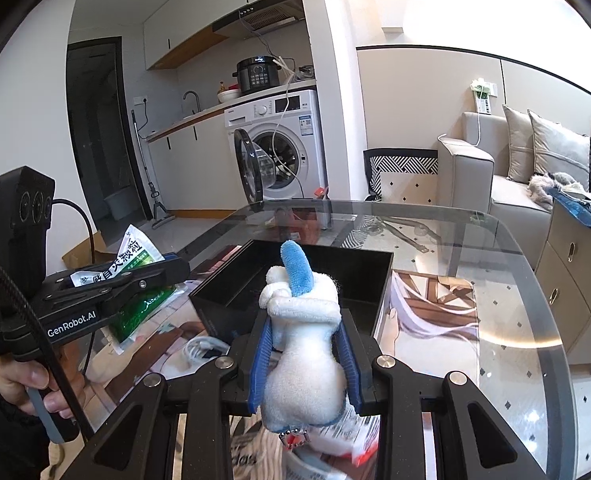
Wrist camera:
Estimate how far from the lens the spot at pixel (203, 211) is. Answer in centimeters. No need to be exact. Approx. 205 cm
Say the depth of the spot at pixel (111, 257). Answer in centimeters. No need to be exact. Approx. 106 cm
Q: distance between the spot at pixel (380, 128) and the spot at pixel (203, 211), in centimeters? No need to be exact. Approx. 159 cm
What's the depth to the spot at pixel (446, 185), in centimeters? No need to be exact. Approx. 99 cm
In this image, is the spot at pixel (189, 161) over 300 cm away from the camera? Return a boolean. False
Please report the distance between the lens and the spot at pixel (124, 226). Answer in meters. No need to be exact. Approx. 2.26 m
